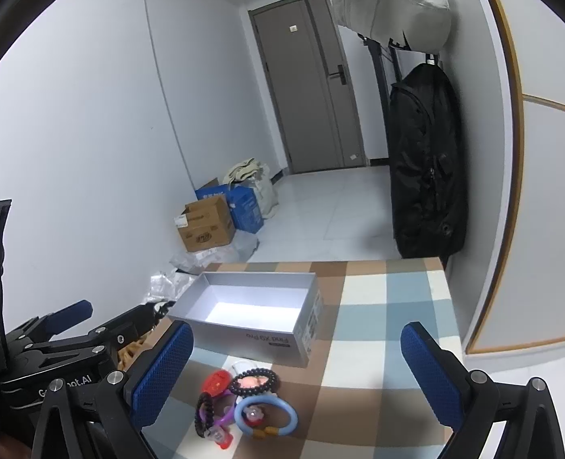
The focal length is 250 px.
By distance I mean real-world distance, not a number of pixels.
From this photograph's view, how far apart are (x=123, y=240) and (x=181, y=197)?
0.465 metres

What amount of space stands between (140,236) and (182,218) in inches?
9.48

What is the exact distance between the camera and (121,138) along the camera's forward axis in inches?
38.33

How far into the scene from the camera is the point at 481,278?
1.146ft

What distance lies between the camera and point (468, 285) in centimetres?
42.1

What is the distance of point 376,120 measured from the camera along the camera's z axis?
2144mm

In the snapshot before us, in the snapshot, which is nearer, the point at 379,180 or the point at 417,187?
the point at 417,187

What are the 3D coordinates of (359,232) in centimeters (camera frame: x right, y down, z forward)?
(41.9, 1.1, 130.6)

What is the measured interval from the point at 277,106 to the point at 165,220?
5.903 ft

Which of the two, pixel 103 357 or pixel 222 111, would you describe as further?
pixel 222 111

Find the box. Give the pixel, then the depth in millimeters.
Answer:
[251,313], 347 millimeters

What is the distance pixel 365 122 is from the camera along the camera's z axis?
2188 mm

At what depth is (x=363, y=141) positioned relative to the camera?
2295 millimetres

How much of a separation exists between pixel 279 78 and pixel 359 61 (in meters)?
0.822

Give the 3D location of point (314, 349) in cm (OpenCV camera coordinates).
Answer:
(3.6, 13.9, 26.6)

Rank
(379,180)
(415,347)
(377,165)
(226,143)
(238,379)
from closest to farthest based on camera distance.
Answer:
(415,347), (238,379), (226,143), (379,180), (377,165)

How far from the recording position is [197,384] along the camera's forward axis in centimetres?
24.8

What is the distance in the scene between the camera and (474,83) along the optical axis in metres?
0.268
